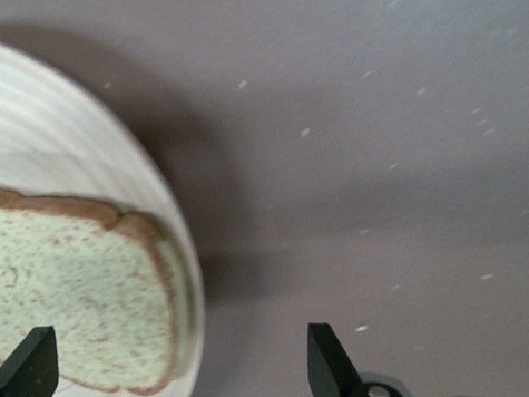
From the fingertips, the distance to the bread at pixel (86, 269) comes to 3.3 inches.
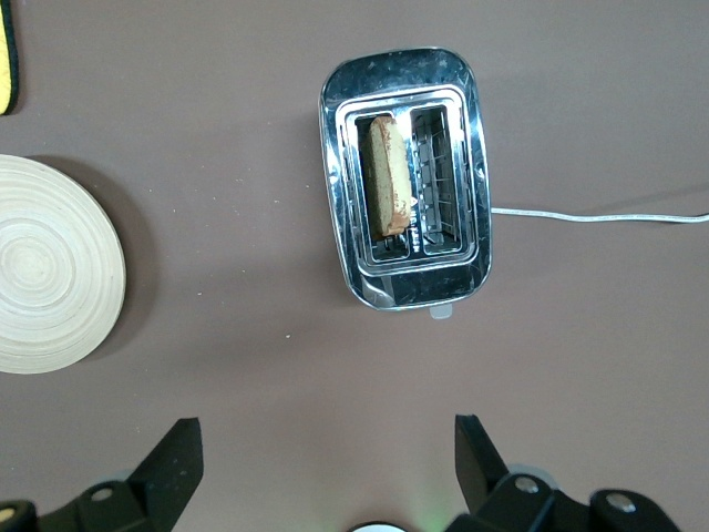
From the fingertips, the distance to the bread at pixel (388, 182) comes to 10.2 inches.
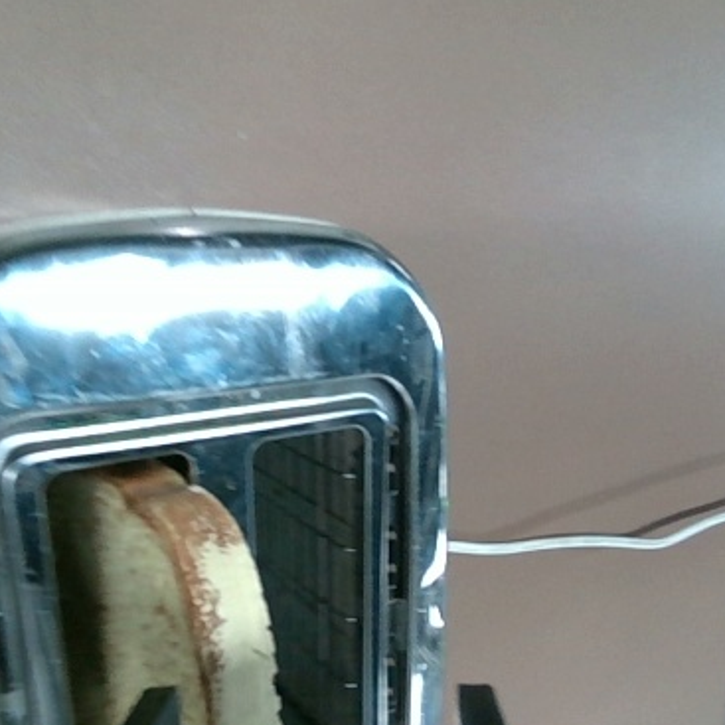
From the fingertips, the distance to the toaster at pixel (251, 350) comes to 3.5 inches.
